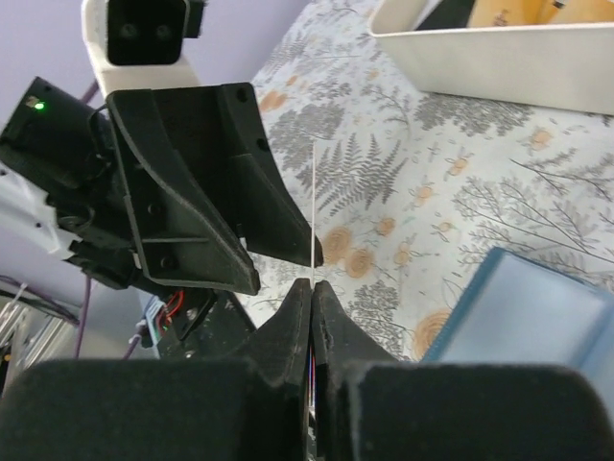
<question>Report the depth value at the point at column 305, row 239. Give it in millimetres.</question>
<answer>206 mm</answer>
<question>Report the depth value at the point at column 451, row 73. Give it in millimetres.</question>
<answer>342 mm</answer>
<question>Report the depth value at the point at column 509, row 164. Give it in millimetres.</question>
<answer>303 mm</answer>
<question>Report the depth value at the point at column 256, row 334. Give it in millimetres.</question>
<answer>91 mm</answer>
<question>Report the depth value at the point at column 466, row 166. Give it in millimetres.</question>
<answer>330 mm</answer>
